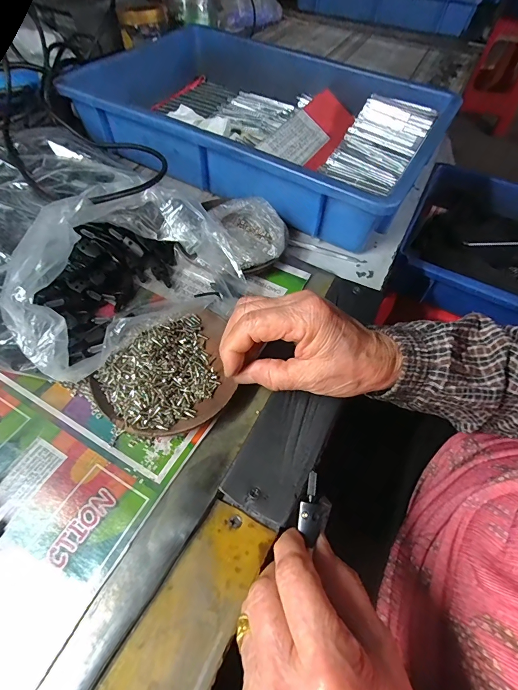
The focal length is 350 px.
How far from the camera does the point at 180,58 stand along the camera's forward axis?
54.6 centimetres

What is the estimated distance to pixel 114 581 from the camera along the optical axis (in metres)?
0.208

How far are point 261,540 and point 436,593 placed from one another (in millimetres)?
151

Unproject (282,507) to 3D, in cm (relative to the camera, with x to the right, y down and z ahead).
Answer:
(1.5, 10.5, 23.0)

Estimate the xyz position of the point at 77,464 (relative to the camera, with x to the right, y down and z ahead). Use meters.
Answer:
(-0.127, 0.084, 0.246)

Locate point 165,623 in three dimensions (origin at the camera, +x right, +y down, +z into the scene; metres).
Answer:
(-0.053, 0.157, 0.201)

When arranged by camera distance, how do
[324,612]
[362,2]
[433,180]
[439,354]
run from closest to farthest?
[324,612]
[439,354]
[433,180]
[362,2]

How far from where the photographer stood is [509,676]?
0.627 feet

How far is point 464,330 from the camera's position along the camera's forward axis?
0.904ft

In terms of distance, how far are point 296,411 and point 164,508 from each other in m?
0.112

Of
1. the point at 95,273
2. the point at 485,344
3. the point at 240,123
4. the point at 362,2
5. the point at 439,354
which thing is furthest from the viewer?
the point at 362,2

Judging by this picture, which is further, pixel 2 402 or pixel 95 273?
pixel 95 273

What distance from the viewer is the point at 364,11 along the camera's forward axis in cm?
84.8

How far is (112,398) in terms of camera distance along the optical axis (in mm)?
259

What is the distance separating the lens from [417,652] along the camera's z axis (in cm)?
25.2

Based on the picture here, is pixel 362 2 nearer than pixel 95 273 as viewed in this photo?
No

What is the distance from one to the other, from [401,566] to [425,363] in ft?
0.643

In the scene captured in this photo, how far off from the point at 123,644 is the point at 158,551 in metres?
0.046

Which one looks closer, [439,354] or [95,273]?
[439,354]

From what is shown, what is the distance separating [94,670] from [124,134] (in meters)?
0.500

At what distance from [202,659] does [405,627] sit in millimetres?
162

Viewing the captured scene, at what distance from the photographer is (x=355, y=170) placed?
0.428 m

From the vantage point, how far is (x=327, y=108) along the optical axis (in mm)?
493
